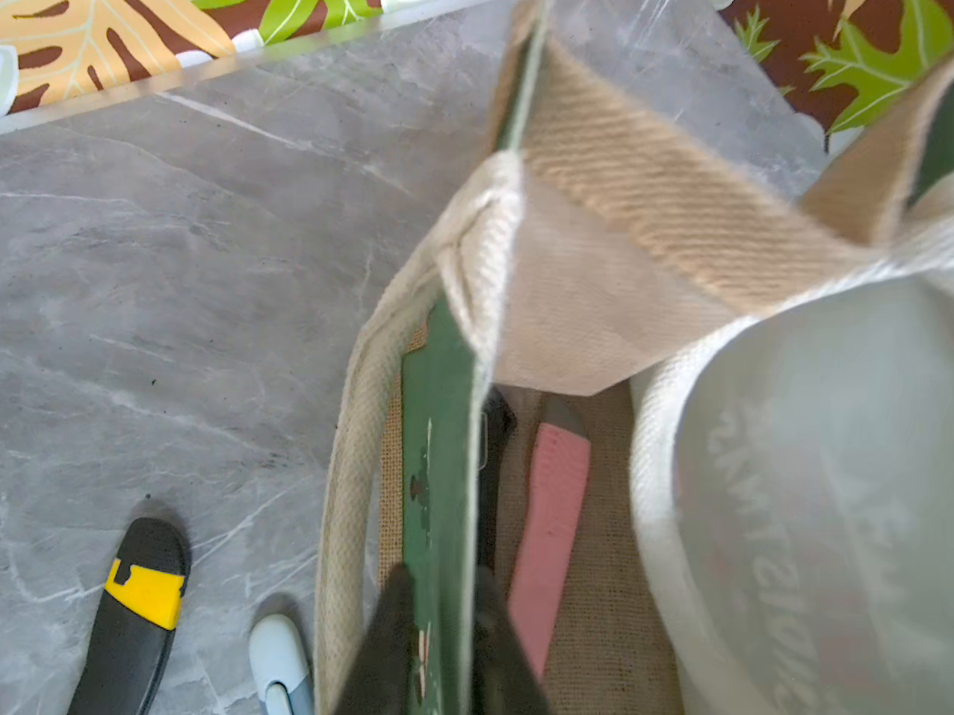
Query: Toward which side of the frame must the black-and-yellow knife located at column 131, row 640 be moved to get to the pale grey knife located at column 279, row 678? Say left or right.
Options: right | left
Result: right
Query: Which vertical direction in image space decreases the gripper's distance from the pale grey knife located at column 279, row 678?
Options: up | down
Result: down
Query: In the camera frame, which vertical direction should the end effector take to move toward the black-and-yellow knife located at column 131, row 640: up or down?
Options: up | down
Result: down
